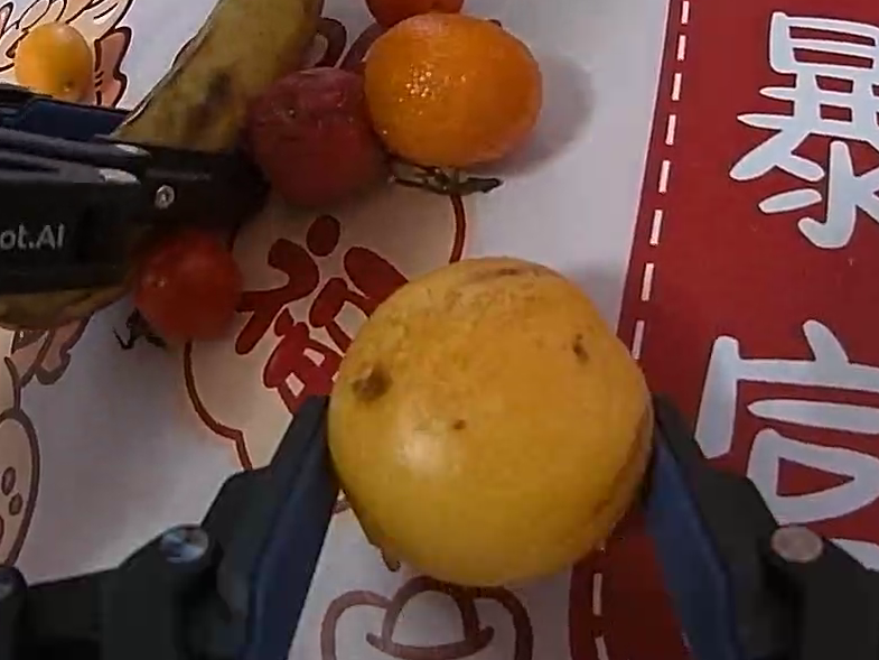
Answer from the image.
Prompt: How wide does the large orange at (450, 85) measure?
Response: 1.6 inches

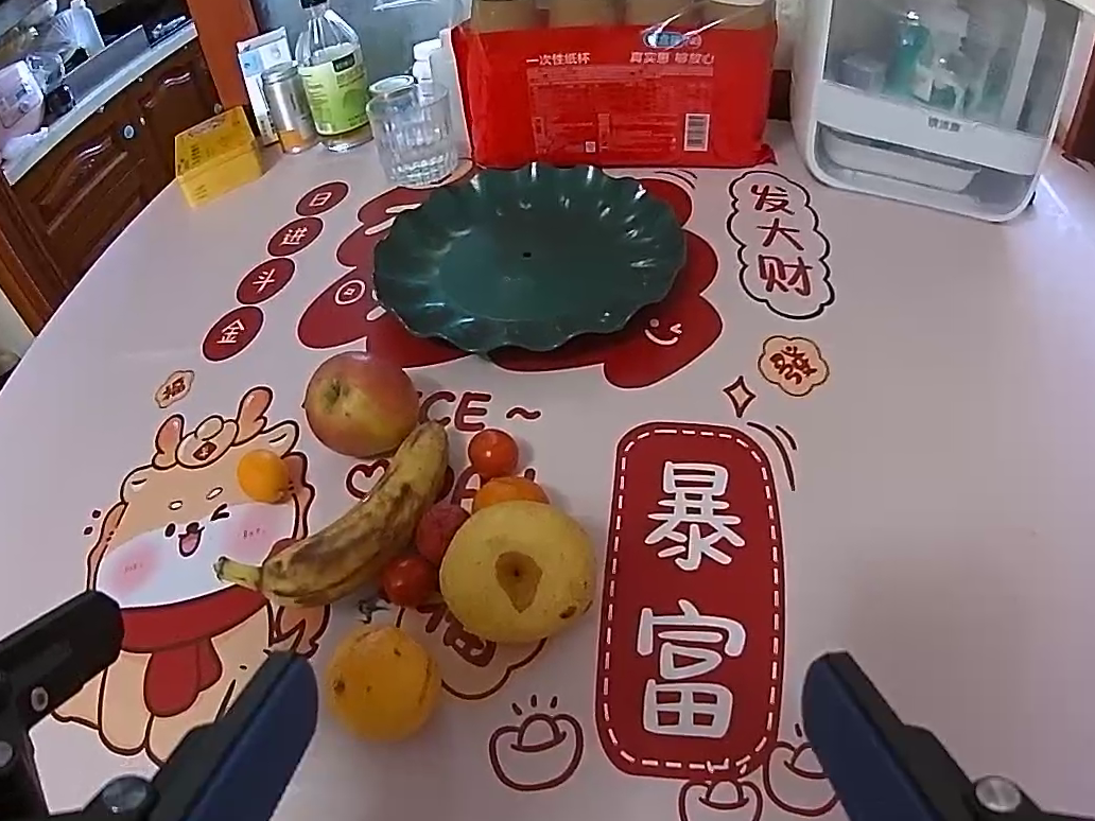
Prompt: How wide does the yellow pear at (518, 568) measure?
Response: 2.8 inches

